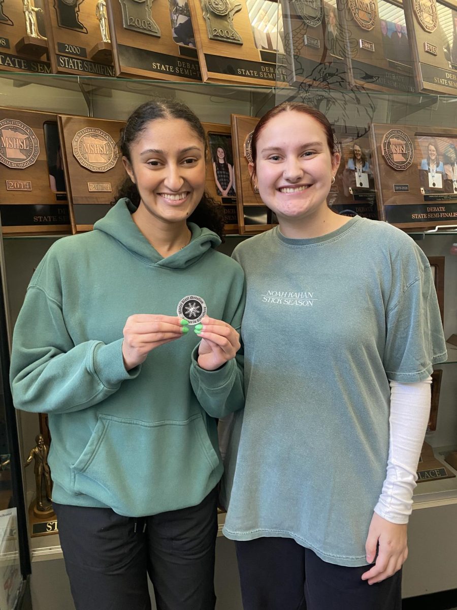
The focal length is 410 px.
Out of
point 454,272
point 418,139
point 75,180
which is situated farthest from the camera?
point 454,272

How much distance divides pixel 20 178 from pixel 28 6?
587mm

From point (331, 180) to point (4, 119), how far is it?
3.63 feet

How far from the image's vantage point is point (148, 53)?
4.84 feet

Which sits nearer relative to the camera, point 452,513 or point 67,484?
point 67,484

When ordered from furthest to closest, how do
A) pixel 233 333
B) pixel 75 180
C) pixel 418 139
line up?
pixel 418 139, pixel 75 180, pixel 233 333

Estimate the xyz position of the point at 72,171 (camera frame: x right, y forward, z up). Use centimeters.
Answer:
(-55, 143, 47)

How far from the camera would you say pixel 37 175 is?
1.43 metres

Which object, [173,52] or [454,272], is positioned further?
[454,272]

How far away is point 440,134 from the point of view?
1.72 m

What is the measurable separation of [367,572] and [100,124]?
5.28 feet

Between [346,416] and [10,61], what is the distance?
5.07 feet

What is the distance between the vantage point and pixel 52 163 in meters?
1.45

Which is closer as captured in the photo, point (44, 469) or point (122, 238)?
point (122, 238)

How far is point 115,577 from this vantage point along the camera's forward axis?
1.06 metres

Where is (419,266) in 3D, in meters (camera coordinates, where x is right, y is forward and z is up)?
(0.49, 1.03, 0.10)

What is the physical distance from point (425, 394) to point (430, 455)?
3.75 feet

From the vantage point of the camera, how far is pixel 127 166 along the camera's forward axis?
3.69 feet

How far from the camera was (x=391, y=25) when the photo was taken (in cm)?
165

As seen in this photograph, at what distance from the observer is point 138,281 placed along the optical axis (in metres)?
1.07

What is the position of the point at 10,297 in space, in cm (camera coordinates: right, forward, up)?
(-88, 163, 3)

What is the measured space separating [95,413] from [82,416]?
0.04 metres

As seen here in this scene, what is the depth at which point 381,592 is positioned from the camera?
3.37ft
